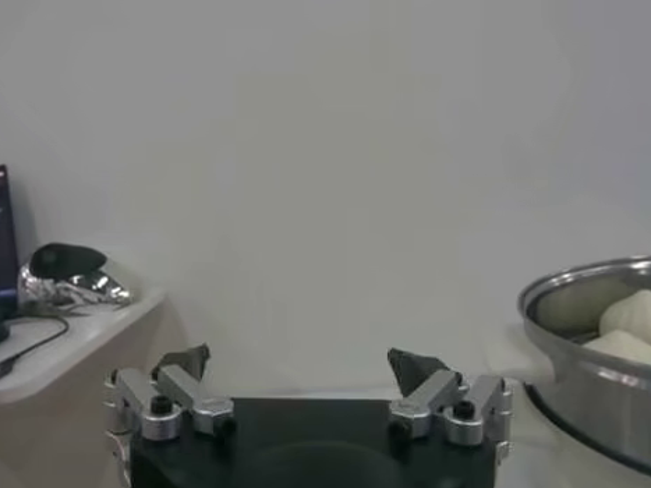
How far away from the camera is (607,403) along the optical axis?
0.324 metres

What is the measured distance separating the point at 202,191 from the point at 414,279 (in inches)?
14.57

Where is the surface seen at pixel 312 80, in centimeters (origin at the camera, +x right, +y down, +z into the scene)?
(-2.1, -25.2, 70.7)

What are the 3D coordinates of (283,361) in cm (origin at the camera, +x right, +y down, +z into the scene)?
(-7.3, 19.9, 77.5)

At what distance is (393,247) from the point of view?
0.733m

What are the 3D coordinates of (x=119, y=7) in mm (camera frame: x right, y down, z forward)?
(-337, -385, 713)

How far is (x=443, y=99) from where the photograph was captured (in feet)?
2.285

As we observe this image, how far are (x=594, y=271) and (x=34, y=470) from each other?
40.47 inches

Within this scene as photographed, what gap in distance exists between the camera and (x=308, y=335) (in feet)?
2.506

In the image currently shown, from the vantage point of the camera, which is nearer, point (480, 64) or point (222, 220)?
point (480, 64)

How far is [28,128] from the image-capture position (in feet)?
2.470

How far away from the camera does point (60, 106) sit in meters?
0.743

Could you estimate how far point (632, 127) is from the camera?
0.680 m

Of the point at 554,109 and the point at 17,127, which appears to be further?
the point at 17,127

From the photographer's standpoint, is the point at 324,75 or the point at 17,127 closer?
the point at 324,75

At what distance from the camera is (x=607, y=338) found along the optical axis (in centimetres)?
39.2

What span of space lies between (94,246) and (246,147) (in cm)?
32.4

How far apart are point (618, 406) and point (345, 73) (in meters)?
0.555

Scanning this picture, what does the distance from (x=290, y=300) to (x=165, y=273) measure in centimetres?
22.2

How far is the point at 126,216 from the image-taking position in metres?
0.759

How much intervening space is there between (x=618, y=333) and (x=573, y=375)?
0.081 metres
